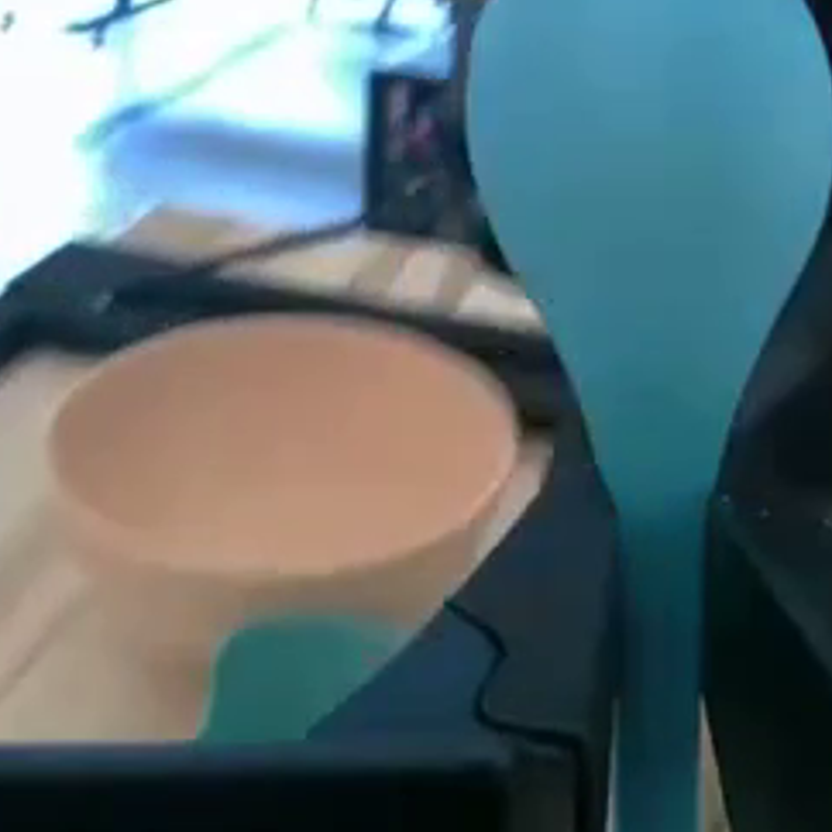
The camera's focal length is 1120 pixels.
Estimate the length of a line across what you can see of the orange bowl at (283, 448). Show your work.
Actual size ≈ 14.0 cm
Edge pixels: (63, 522), (518, 432)
Size in pixels = sqrt((518 - 63)^2 + (522 - 432)^2) = 464 px
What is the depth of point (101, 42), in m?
4.155
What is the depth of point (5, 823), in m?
0.035
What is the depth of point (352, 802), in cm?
3.5
